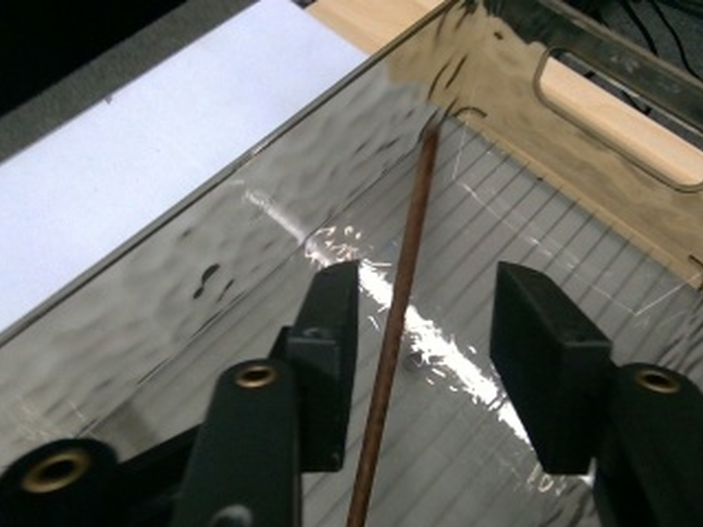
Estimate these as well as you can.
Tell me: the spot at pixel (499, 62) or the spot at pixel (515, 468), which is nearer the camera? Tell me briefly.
I'd say the spot at pixel (515, 468).
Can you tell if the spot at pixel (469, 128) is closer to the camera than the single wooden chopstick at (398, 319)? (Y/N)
N.
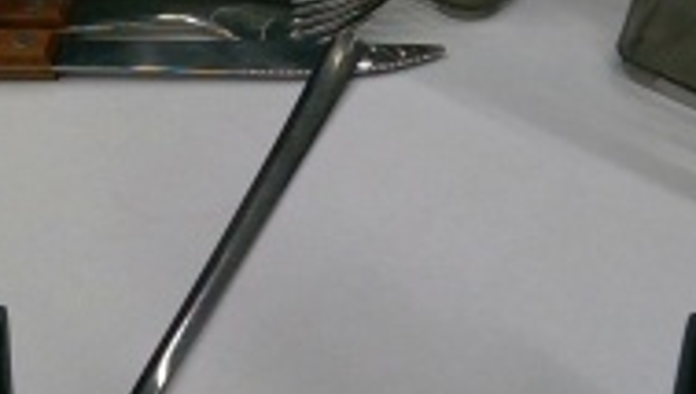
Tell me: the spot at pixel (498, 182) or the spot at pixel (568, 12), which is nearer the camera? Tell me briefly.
I'd say the spot at pixel (498, 182).
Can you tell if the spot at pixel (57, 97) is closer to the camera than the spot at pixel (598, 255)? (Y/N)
N.
